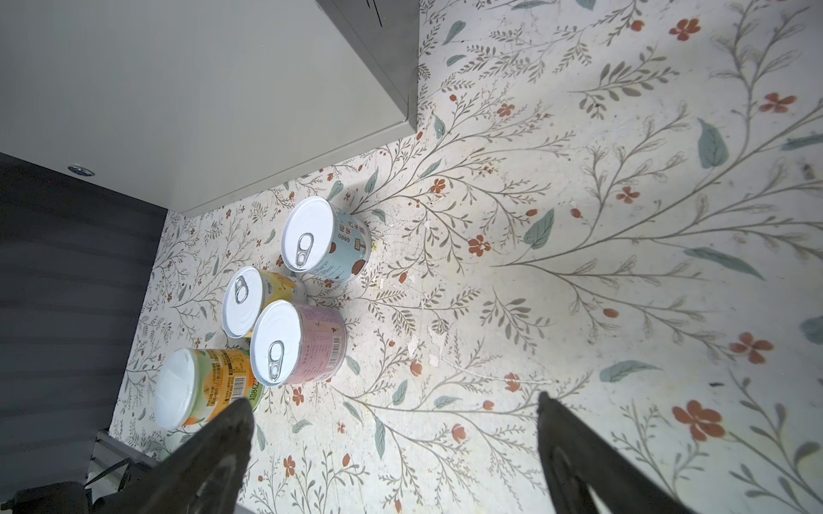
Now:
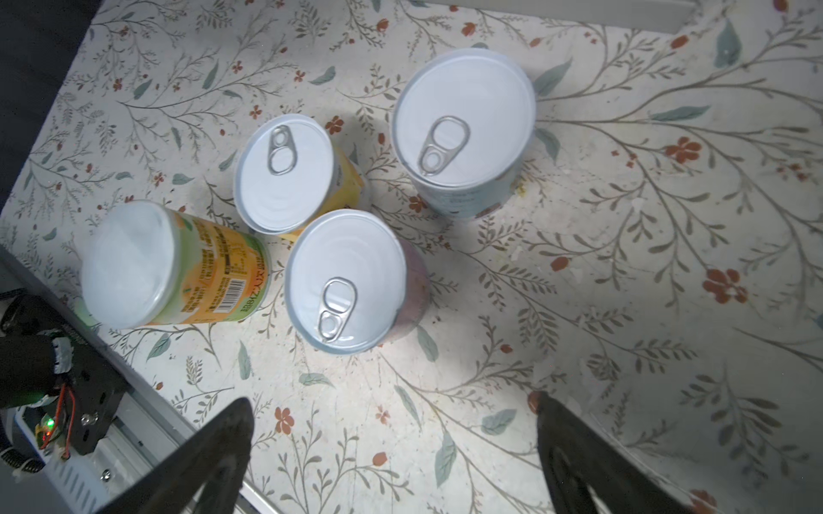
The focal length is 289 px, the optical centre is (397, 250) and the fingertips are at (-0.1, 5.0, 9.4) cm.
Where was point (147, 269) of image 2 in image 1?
[182, 383]
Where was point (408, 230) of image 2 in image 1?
[328, 300]
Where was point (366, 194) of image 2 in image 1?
[300, 291]
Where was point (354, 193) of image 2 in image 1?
[286, 293]
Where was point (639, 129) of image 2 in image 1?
[416, 186]
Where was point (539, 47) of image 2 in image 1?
[362, 169]
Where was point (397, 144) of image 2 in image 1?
[287, 258]
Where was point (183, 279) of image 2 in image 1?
[202, 383]
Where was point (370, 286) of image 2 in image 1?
[288, 338]
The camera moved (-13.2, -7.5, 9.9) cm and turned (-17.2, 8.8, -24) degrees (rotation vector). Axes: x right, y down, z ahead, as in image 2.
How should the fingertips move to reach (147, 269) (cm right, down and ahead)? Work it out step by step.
In image 1: (182, 383)
Lens distortion: small, but non-square pixels can throw off triangulation
Depth by eye ~ 17.1 cm
Right of the camera = (x - centre x) * depth / focal length = (147 - 397) * 17.1 / 289 = -14.8 cm
Down from the camera = (y - centre y) * depth / focal length = (269 - 250) * 17.1 / 289 = 1.1 cm
From the fingertips = (right, down, depth) - fingertips = (-14.8, 1.1, 17.1) - (-0.1, 5.0, 9.4) = (-14.7, -3.9, 7.7) cm
Between the fingers? no
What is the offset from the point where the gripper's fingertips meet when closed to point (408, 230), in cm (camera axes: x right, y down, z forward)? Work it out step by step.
In image 1: (328, 300)
Lens distortion: small
Without the rotation = (328, 300) rotated by (17.2, -8.8, 24) degrees = (282, 171)
Shift in x = 282 - 408 = -126 px
Pixels from centre = 282 - 397 = -115 px
Depth = (focal length * move right - pixels from centre * move ahead) / shift = (289 * (-13.2) - (-115) * 9.9) / (-126) = (-3814.8 - (-1138.5)) / (-126) = -2676.3 / (-126) = 21.2 cm
Right of the camera = (x - centre x) * depth / focal length = (408 - 397) * 21.2 / 289 = 0.8 cm
Down from the camera = (y - centre y) * depth / focal length = (230 - 250) * 21.2 / 289 = -1.5 cm
From the fingertips = (right, down, depth) - fingertips = (0.8, -1.5, 21.2) - (-0.1, 5.0, 9.4) = (0.9, -6.5, 11.8) cm
Between the fingers? no
